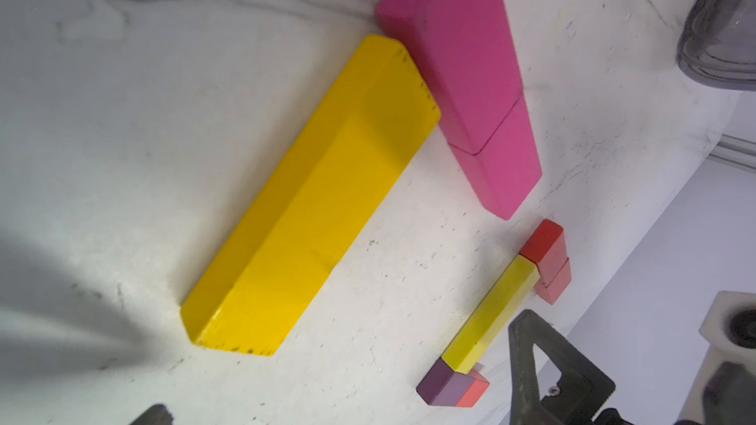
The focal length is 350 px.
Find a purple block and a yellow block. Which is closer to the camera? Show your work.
Purple block: pixel (444, 386), depth ≈ 24.1 cm
Yellow block: pixel (372, 122), depth ≈ 9.1 cm
Compare the depths: 9.1 < 24.1
Closer to the camera: yellow block
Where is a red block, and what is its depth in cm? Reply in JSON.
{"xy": [544, 249], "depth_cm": 23.6}
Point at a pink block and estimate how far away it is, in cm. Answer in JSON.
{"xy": [441, 8], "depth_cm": 8.5}
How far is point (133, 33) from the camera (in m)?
0.064
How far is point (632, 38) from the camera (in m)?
0.190
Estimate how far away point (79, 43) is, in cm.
6.0
